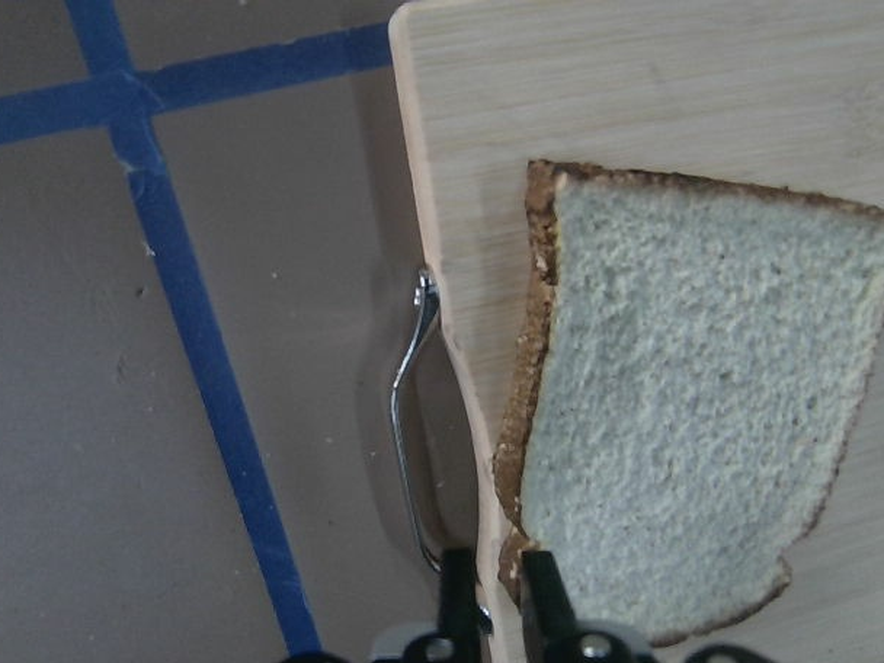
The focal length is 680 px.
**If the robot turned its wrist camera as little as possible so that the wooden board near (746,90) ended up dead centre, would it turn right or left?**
right

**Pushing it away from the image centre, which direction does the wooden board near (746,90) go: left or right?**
right

